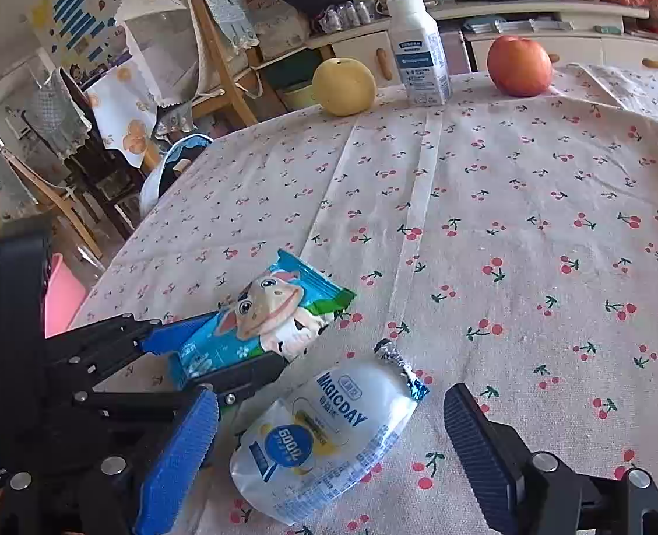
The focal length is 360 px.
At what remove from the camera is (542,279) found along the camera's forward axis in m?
0.172

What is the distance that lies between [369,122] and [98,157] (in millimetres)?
1523

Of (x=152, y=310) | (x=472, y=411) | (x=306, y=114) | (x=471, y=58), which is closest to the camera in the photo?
(x=472, y=411)

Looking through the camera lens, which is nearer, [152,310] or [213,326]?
[213,326]

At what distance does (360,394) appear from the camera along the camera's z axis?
0.469 feet

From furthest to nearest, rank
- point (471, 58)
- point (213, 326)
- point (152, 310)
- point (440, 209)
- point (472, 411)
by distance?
point (471, 58), point (152, 310), point (440, 209), point (213, 326), point (472, 411)

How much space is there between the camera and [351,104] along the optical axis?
1.367 ft

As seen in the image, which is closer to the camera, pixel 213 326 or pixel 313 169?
pixel 213 326

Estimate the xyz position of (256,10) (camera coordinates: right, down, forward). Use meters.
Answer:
(-0.345, -1.236, 1.373)

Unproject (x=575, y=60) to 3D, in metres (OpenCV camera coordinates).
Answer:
(0.945, -0.833, 0.979)

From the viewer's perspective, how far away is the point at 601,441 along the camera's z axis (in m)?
0.105

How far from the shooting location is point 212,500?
150mm

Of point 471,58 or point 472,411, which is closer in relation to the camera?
point 472,411

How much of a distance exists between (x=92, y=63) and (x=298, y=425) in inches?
113.05

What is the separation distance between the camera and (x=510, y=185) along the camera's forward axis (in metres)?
0.235

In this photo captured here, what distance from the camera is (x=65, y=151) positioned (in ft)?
4.101

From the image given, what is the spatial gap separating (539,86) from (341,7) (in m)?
1.215

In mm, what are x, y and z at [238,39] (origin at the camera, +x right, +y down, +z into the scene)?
(-377, -961, 1255)

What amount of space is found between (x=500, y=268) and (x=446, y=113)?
230 mm

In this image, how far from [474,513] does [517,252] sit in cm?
14.5

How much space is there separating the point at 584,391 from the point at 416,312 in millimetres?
99

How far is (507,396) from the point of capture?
0.139 meters

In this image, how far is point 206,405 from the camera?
10.5 cm
